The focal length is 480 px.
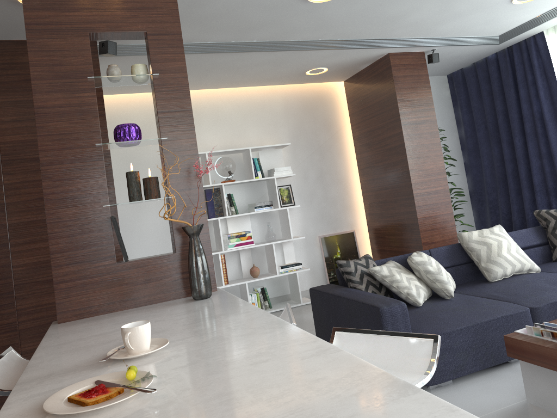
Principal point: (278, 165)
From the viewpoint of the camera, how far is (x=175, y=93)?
8.00 ft

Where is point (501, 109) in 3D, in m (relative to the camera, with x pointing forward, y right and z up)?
(5.81, 2.69, 0.68)

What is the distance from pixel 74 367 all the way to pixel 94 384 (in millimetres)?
262

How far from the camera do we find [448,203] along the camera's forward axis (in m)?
5.09

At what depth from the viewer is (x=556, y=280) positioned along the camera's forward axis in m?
3.40

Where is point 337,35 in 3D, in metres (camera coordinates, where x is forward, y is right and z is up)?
(4.29, 0.53, 1.17)

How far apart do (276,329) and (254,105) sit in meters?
4.46

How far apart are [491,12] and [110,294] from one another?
3929mm

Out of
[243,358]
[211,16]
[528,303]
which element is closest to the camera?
[243,358]

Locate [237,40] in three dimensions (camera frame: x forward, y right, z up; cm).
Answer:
(405, -35, 106)

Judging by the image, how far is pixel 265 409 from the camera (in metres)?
0.90

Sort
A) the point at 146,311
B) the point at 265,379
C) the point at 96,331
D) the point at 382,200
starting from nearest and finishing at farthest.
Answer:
the point at 265,379
the point at 96,331
the point at 146,311
the point at 382,200

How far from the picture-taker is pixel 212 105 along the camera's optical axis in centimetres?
557

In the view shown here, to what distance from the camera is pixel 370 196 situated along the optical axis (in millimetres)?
5771

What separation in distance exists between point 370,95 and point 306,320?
259cm

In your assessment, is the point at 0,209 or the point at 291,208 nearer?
the point at 0,209

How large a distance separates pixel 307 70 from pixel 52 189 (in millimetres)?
3578

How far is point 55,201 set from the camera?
7.19ft

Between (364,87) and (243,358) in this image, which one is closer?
(243,358)

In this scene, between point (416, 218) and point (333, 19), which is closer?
point (333, 19)

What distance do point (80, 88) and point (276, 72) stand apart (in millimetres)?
3120

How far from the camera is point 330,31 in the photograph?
4172mm

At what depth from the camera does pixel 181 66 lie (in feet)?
8.10
